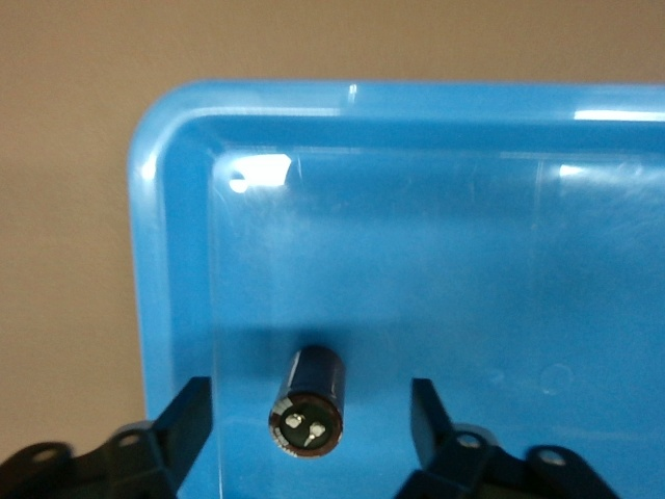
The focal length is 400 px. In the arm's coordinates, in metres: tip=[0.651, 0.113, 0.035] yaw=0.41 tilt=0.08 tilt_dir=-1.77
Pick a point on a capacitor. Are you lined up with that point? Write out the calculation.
Capacitor: pixel (309, 403)
Spot straight below the gripper: (310, 406)
Offset right in the picture ~ 0.001 m
Offset up in the picture ~ 0.007 m
Picture right, in the arm's axes = (cos(yaw), sin(yaw)) = (cos(0.41), sin(0.41)) = (0.917, 0.399)
Picture up, in the arm's axes = (-sin(yaw), cos(yaw)) = (-0.399, 0.917)
Move = offset right * picture right + offset up * picture up = 0.001 * (0.917, 0.399) + 0.007 * (-0.399, 0.917) = (-0.002, 0.007) m
Goal = tip + move = (0.651, 0.113) + (-0.002, 0.007) = (0.649, 0.120) m
Distance to move = sqrt((-0.002)**2 + 0.007**2) = 0.007 m
Lined up (within 0.02 m)? 0.007 < 0.02, so yes
